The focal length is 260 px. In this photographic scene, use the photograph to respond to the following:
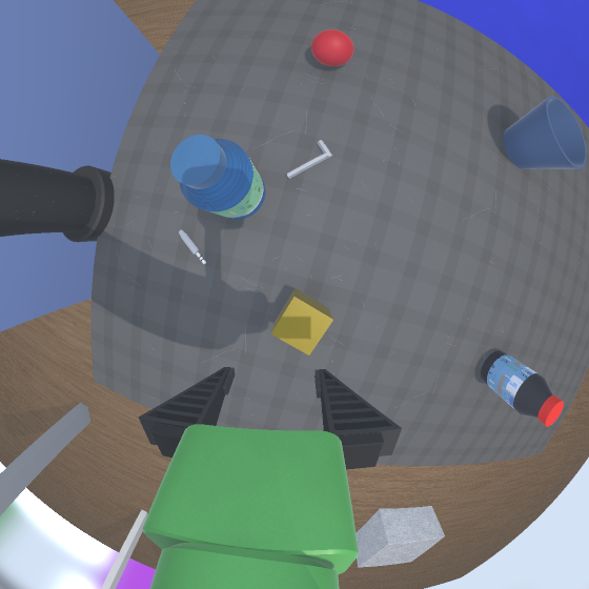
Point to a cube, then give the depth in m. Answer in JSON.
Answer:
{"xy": [302, 322], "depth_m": 0.211}

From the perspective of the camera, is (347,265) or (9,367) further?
(9,367)

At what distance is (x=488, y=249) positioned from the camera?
23.1cm

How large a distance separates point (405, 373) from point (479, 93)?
356 millimetres

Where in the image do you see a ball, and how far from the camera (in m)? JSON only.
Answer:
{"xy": [332, 47], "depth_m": 0.161}

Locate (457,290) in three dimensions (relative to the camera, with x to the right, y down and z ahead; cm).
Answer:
(17.4, -0.4, 24.1)

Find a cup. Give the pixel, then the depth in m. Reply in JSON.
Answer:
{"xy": [535, 146], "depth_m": 0.153}

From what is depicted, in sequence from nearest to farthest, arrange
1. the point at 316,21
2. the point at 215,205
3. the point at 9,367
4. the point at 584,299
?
the point at 215,205 → the point at 316,21 → the point at 584,299 → the point at 9,367

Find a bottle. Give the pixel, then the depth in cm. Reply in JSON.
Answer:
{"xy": [218, 177], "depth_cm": 13.1}

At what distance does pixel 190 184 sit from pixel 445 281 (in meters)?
0.247

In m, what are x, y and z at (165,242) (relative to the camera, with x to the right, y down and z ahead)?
(-0.130, -0.053, 0.237)

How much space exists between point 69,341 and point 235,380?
4.532 ft

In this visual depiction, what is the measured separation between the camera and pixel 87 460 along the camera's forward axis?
1226mm

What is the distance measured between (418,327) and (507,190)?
7.89 inches

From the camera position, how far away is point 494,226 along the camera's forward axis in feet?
0.739

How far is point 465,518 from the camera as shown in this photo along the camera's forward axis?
130.5 centimetres

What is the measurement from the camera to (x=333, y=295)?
24.5 cm

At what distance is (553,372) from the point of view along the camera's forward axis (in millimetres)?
263

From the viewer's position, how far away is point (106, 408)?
109.2 centimetres

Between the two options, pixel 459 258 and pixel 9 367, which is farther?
pixel 9 367

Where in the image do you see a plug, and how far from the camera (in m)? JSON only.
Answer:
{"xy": [191, 245], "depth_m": 0.231}

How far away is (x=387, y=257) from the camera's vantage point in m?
0.236

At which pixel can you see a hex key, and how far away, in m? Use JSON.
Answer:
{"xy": [311, 161], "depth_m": 0.215}
